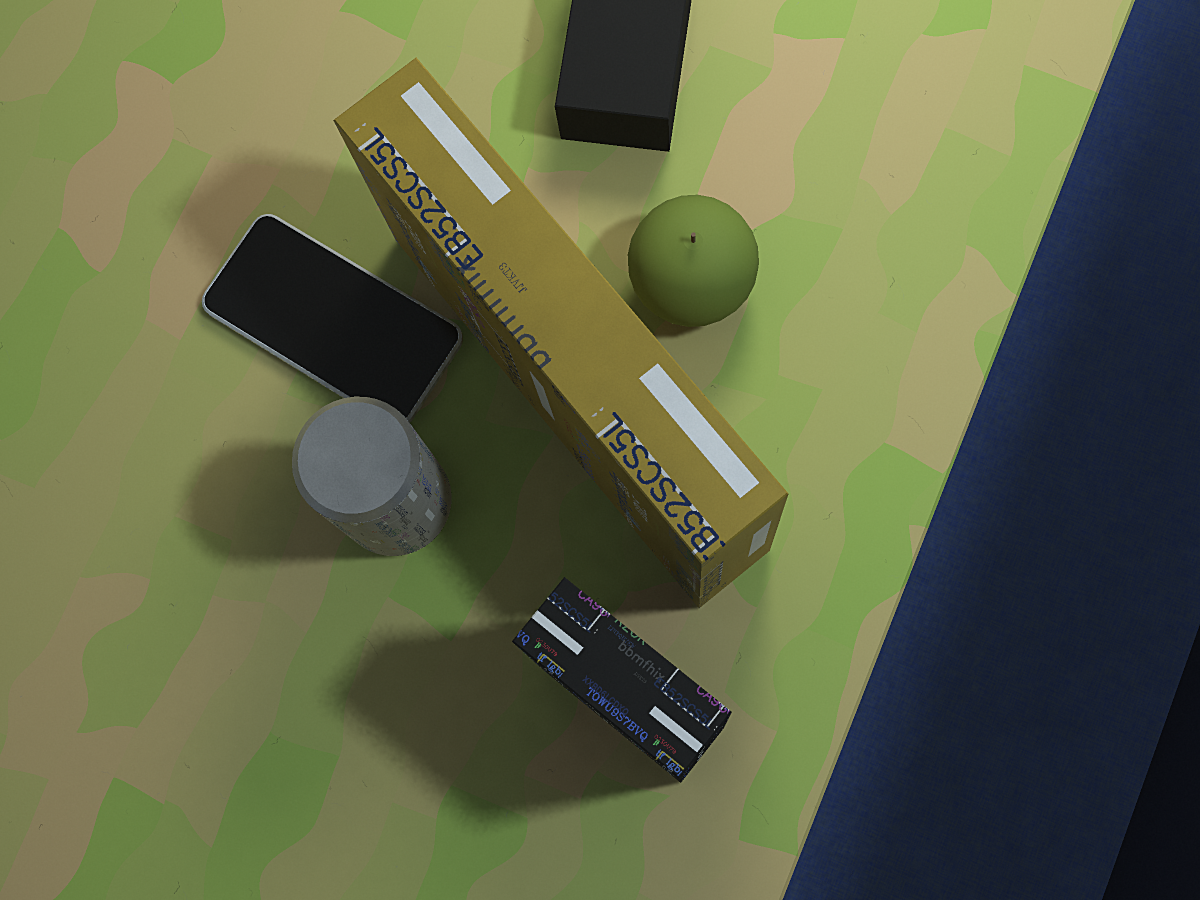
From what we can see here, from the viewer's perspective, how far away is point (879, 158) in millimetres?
968

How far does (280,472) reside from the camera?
947 millimetres

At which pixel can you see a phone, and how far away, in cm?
(331, 317), 95.7 cm

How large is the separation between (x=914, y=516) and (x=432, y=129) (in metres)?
0.351

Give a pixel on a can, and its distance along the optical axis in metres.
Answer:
(371, 476), 0.818 metres

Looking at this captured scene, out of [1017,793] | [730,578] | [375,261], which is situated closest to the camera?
[730,578]

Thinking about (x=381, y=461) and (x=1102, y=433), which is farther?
(x=1102, y=433)

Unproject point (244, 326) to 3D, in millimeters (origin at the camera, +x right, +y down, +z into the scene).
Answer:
(-211, -73, 958)

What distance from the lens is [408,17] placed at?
1004 millimetres

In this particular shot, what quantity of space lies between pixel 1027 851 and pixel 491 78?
1.050 m

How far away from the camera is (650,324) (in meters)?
0.954

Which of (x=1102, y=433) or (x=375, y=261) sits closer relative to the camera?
(x=375, y=261)

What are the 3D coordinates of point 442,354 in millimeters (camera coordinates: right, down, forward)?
(-93, -56, 948)

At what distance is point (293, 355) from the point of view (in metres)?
0.953

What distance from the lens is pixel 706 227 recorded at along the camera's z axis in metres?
0.893

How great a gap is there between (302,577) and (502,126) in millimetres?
298

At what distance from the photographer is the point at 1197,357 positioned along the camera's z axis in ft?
5.753

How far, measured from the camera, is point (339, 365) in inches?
37.40

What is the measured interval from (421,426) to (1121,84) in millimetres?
1188
